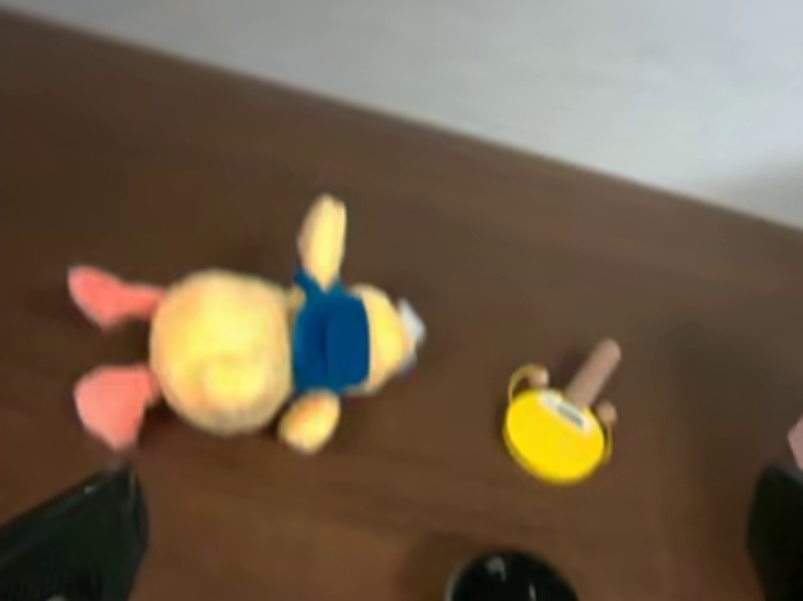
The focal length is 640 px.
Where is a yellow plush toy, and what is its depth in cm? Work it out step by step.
Location: (262, 343)
Edges: (75, 394), (392, 302)
Apparent size = √((392 − 75)² + (394 − 302)²) = 330 px
Real size ≈ 14.0 cm
Distance from the camera = focal length × real size ÷ apparent size = 640 × 14.0 ÷ 330 = 27.2 cm
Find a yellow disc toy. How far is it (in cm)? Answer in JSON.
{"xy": [556, 431], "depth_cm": 31.8}
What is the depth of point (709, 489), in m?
0.32
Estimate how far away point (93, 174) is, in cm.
41.8
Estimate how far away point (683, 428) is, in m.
0.35
